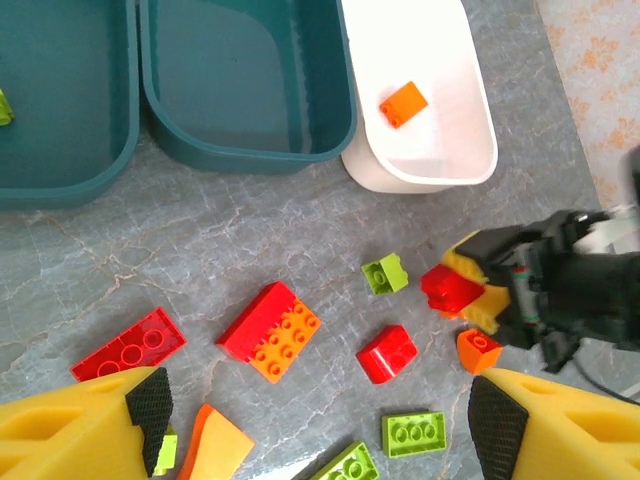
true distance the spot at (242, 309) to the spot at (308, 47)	26.1 cm
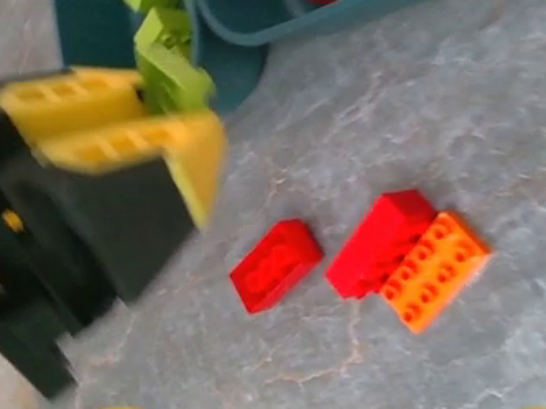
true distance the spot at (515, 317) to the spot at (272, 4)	22.8 cm
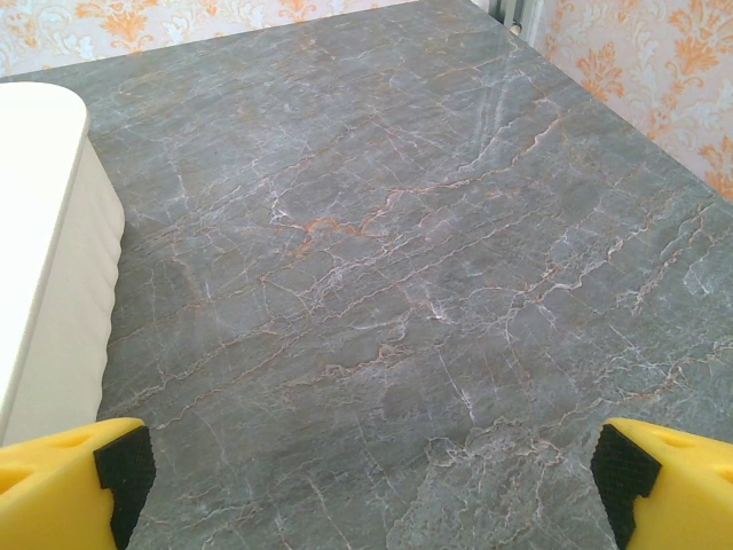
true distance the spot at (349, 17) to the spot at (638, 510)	42.5 cm
